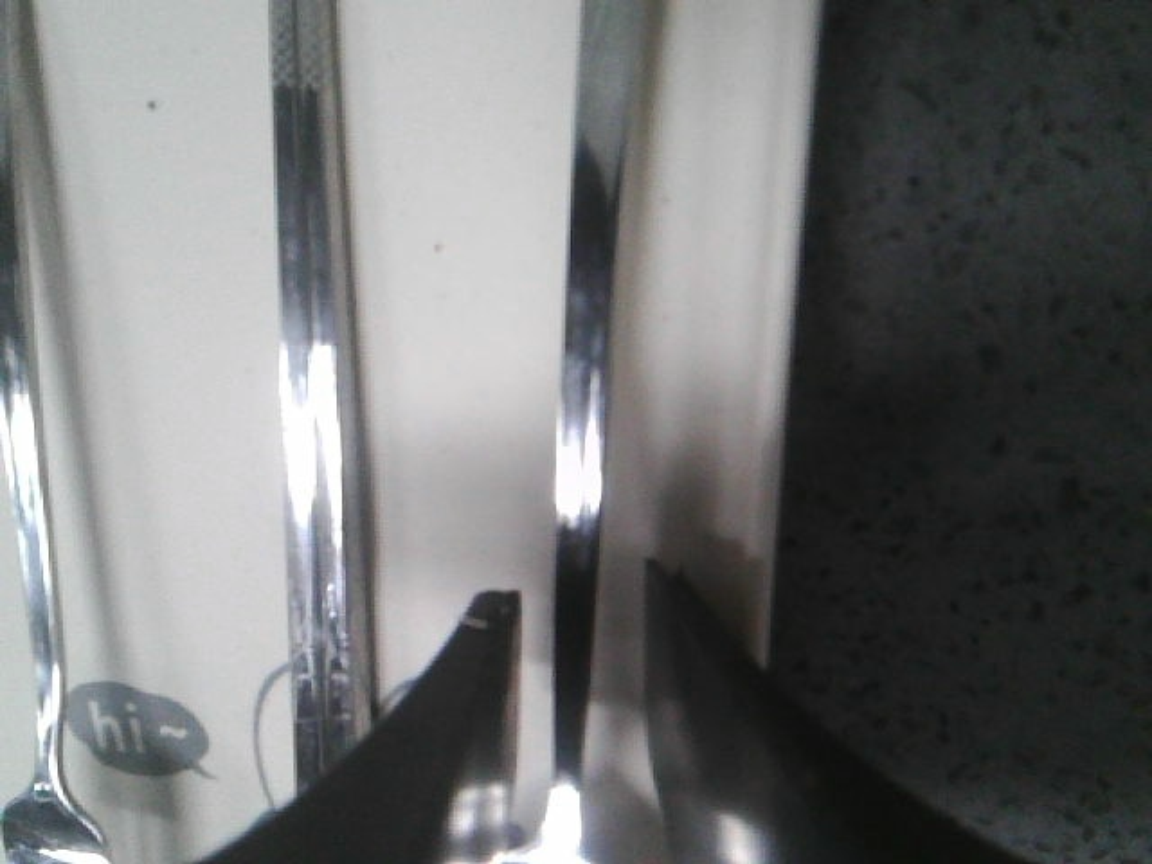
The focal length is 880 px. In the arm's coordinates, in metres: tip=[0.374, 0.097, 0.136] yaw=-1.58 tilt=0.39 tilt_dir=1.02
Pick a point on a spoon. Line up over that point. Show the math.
Spoon: at (45, 827)
Where the gripper would land: (626, 610)
Gap right in the image ≈ -0.112 m
Gap up in the image ≈ -0.051 m
Image right, in the arm's axes = (cos(yaw), sin(yaw)) = (cos(-1.58), sin(-1.58)) = (-0.009, -1.000)
Image up, in the arm's axes = (-sin(yaw), cos(yaw)) = (1.000, -0.009)
Move = gap right × image right + gap up × image up = -0.112 × (-0.009, -1.000) + (-0.051) × (1.000, -0.009) = (-0.050, 0.112) m
Goal = tip + move = (0.374, 0.097) + (-0.050, 0.112) = (0.324, 0.209) m
Length of the move = √((-0.050)² + 0.112²) = 0.123 m
Lined up before the move (within 0.02 m)? 0.123 ≥ 0.02, so no
